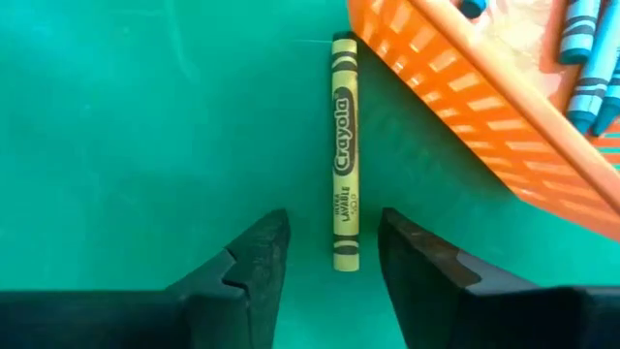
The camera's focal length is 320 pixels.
[INFO] in-plane offset from the gripper's centerline to the orange basket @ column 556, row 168: 4.3 centimeters right / 3.3 centimeters up
[INFO] sideways and up-down TCP shift to the yellow-gold crayon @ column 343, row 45: 0.1 centimeters right / 5.9 centimeters up
[INFO] forward reach from fingertips to the yellow-gold crayon: 1.6 centimeters
[INFO] the orange basket camera distance: 6.7 centimeters
